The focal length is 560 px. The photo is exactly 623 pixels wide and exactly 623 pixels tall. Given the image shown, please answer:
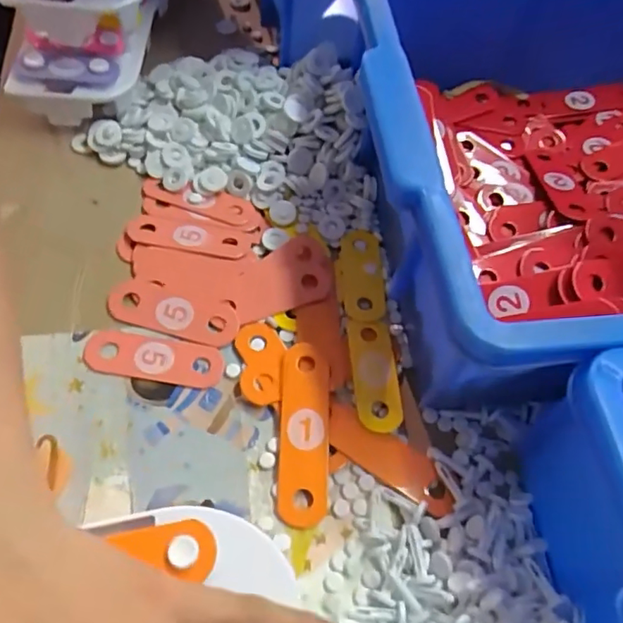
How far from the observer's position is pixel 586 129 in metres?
0.37

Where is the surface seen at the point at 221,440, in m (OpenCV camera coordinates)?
(-0.043, 0.061, 0.264)

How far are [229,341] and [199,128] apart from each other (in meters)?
0.14

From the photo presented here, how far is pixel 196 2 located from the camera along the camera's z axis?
1.365 feet

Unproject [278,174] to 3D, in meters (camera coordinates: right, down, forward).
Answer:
(-0.020, -0.082, 0.334)

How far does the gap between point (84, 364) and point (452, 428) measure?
7.33 inches

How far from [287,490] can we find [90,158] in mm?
231

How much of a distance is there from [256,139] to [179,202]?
61 millimetres

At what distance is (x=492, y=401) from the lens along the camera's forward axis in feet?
0.92

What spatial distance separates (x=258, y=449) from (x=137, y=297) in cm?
10.3

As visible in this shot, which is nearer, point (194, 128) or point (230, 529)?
point (230, 529)

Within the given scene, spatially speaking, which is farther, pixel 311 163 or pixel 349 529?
pixel 311 163

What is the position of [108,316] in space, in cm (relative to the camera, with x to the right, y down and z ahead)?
(-10.5, 0.3, 28.8)

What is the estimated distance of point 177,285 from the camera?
0.975 ft

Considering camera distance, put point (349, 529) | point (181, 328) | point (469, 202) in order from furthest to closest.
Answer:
point (469, 202), point (181, 328), point (349, 529)

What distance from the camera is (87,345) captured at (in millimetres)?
278

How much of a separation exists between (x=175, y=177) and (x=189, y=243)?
0.160 ft

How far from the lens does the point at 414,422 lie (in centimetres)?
28.1

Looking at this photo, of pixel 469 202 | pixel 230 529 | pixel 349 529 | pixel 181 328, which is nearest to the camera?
pixel 230 529

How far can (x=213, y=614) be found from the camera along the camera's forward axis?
0.585 feet

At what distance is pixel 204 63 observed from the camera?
0.36m

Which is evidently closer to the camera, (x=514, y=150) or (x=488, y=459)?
(x=488, y=459)

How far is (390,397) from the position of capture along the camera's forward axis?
27.9cm
